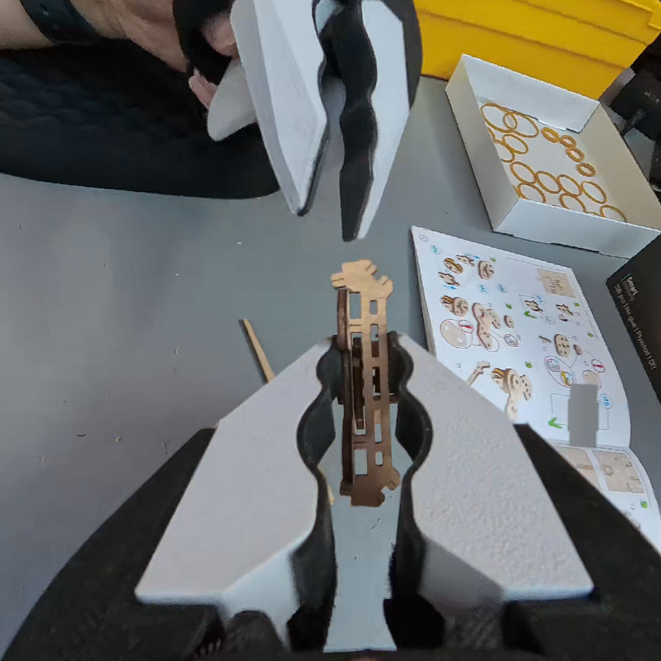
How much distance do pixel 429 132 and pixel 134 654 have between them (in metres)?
0.414

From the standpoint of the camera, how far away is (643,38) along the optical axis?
1.486 ft

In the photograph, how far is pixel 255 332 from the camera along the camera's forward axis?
0.237m

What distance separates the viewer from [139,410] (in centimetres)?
19.9

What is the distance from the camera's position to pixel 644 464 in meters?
0.259

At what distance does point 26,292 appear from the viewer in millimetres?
218

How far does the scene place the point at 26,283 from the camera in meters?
0.220

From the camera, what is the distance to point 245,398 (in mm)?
215

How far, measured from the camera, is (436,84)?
44.8 centimetres

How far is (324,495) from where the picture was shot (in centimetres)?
7.7

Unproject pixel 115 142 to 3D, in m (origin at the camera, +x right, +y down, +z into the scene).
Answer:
(-0.110, -0.095, 0.259)

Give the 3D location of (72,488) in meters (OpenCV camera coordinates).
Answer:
(-0.098, 0.062, 0.176)

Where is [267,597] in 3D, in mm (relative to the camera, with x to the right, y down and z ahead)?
(-9, 41, 64)
